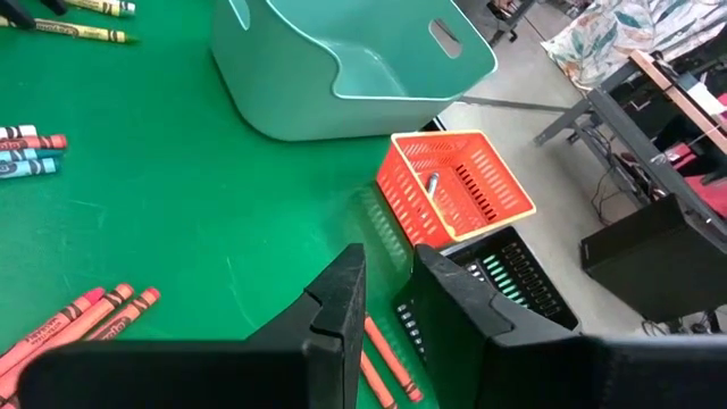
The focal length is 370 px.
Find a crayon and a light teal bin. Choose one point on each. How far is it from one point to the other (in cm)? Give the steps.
Crayon: pixel (398, 368), depth ~ 26.9 cm
Light teal bin: pixel (339, 69), depth ~ 26.2 cm
Difference across the image ~ 22.0 cm
Depth difference = 26.9 - 26.2 = 0.7 cm
Distance = sqrt(difference across the image**2 + depth difference**2) = sqrt(22.0**2 + 0.7**2) = 22.0 cm
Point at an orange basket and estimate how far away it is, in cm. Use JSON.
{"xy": [478, 200], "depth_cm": 43.4}
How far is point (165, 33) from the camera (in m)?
0.348
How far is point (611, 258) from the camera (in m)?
2.038
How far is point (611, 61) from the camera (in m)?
3.686
